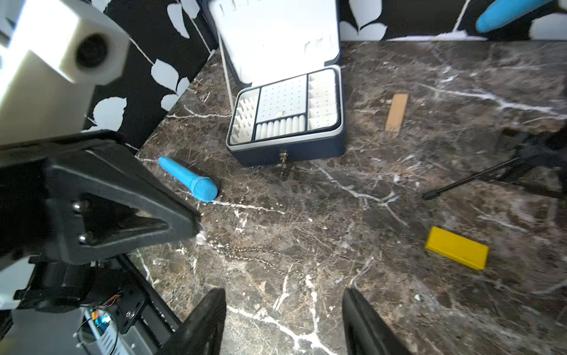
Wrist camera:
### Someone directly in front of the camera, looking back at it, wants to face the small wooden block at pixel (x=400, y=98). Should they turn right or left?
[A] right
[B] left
[B] left

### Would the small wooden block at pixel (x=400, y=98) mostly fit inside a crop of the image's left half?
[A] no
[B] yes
[A] no

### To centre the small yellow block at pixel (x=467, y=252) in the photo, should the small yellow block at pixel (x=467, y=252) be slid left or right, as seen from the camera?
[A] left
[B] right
[A] left

